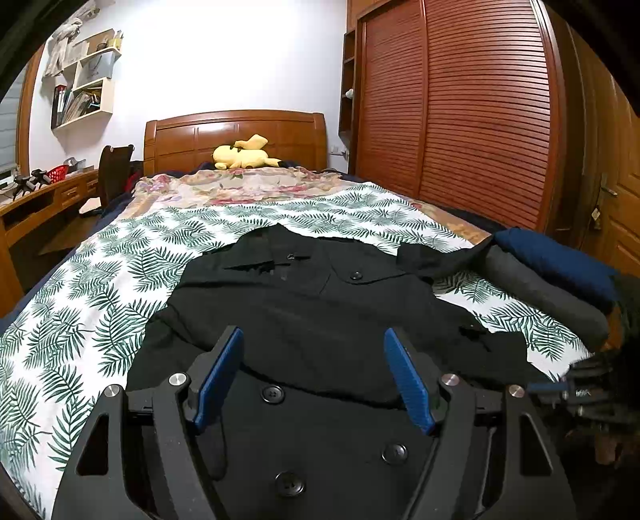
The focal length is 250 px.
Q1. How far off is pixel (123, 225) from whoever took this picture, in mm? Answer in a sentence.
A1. The range from the camera to pixel (123, 225) is 680 mm.

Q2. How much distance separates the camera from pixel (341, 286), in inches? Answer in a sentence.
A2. In camera coordinates, pixel (341, 286) has a depth of 15.1 in.

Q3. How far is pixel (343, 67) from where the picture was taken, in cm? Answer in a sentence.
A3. From where the picture was taken, pixel (343, 67) is about 155.0 cm away.

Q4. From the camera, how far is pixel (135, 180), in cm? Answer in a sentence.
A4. Looking through the camera, pixel (135, 180) is about 115.0 cm away.

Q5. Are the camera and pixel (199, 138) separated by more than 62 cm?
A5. Yes.

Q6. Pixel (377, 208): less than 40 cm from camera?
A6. No.

